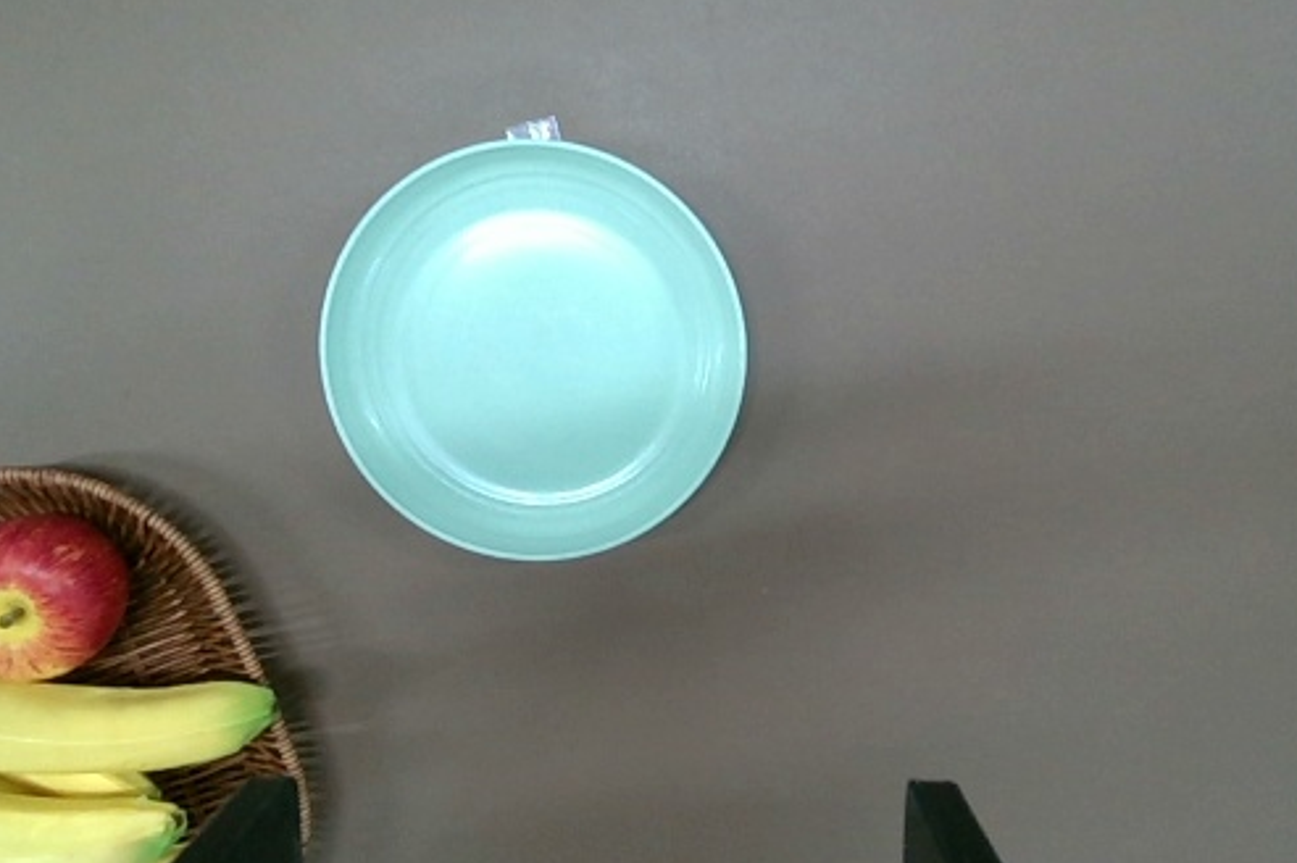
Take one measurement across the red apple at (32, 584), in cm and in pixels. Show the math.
Physical size ≈ 7.3 cm
Endpoints: (32, 517), (32, 680)
Size in the image = 680 − 517 = 163 px
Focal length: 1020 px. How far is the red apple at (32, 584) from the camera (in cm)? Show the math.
Distance = focal length × physical size / size in the image = 1020 × 7.3 / 163 = 45.7 cm
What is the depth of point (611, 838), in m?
0.543
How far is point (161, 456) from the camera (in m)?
0.504
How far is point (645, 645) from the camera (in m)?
0.524
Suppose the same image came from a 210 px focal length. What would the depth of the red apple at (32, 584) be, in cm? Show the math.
Distance = focal length × physical size / size in the image = 210 × 7.3 / 163 = 9.4 cm
